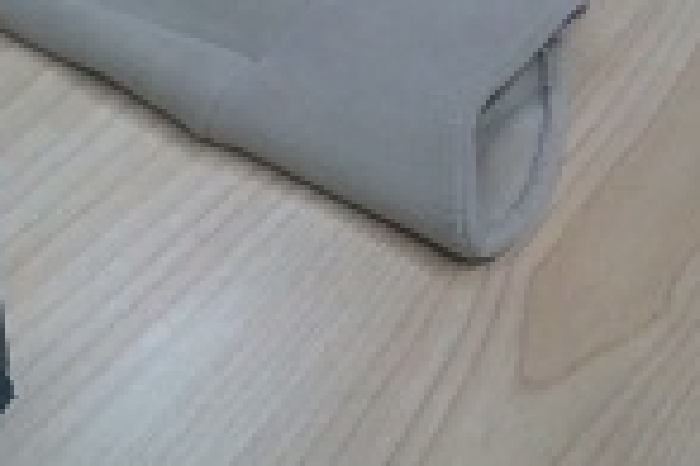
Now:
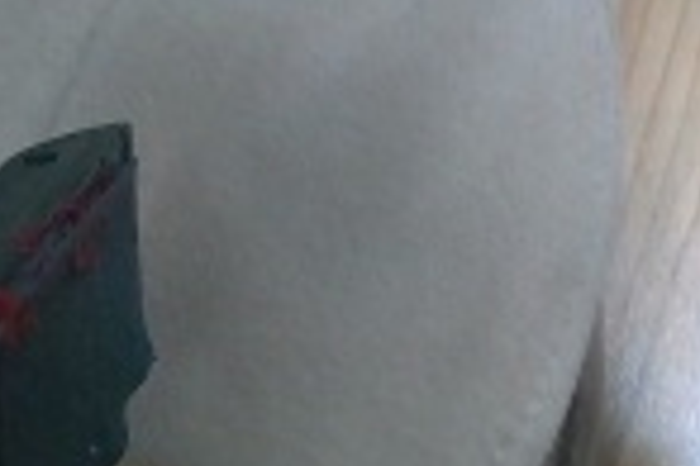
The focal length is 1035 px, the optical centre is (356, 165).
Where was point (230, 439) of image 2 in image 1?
[346, 157]
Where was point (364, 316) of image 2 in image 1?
[432, 121]
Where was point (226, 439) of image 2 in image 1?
[344, 157]
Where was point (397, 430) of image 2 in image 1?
[442, 169]
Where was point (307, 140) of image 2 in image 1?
[415, 40]
